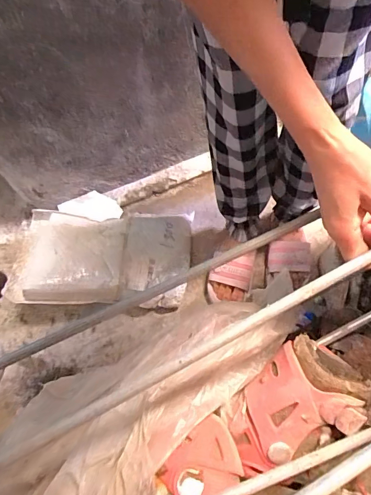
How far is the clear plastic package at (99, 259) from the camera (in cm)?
85.1
